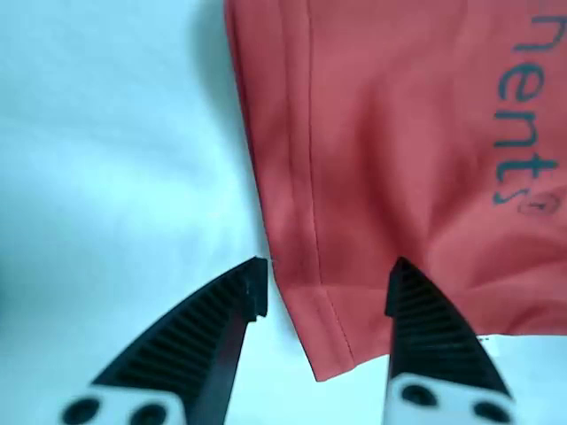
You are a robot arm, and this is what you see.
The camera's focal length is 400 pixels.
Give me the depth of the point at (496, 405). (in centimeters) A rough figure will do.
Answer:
7
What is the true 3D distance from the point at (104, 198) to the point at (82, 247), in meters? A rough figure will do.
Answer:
0.02
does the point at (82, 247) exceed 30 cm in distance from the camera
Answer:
no
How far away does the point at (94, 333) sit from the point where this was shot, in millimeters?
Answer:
182
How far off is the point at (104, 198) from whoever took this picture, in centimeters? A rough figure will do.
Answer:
15
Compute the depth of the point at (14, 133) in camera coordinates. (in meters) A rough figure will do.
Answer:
0.13
